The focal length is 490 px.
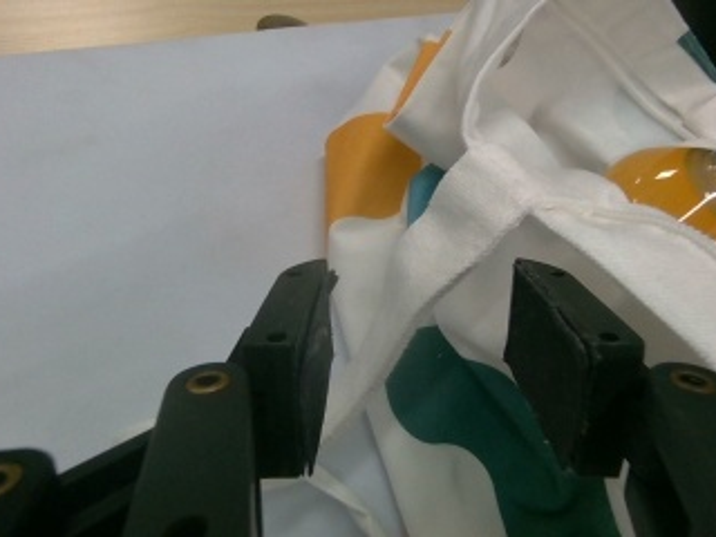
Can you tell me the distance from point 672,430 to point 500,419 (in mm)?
142

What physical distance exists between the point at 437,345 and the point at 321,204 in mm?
104

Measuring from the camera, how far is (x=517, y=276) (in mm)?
95

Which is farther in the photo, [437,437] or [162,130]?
[162,130]

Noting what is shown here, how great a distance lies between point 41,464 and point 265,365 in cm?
2.9

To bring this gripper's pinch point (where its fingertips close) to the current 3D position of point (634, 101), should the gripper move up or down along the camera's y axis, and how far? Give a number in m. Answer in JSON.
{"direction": "up", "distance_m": 0.084}

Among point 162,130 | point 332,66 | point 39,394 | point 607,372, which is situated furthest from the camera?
point 332,66

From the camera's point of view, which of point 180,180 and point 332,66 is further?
point 332,66

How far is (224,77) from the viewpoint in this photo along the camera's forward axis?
28.9 centimetres

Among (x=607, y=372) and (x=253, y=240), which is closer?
(x=607, y=372)

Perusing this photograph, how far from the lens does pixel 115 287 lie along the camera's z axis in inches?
8.13

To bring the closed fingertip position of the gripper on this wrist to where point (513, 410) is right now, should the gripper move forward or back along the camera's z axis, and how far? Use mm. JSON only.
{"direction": "forward", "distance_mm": 70}

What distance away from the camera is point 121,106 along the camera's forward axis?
253 mm

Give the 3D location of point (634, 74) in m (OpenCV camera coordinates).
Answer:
(0.125, -0.088, 0.214)

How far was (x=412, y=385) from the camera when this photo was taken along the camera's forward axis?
209 mm

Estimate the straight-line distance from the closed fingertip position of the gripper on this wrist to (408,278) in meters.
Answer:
0.006

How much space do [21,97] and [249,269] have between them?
0.451 ft

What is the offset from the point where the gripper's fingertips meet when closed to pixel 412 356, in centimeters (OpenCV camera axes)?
(1.1, 3.1, 9.9)

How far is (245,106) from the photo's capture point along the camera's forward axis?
283 mm

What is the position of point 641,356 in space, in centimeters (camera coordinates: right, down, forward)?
(4.1, 1.3, 6.9)

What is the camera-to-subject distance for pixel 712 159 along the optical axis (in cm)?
13.9

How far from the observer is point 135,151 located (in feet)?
0.80

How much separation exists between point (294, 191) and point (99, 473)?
21.2 centimetres

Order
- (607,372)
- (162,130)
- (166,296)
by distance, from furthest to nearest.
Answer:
(162,130) > (166,296) > (607,372)

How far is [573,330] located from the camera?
0.07 meters

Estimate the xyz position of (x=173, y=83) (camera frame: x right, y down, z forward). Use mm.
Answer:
(-103, -103, 273)

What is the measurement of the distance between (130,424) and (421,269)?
0.14m
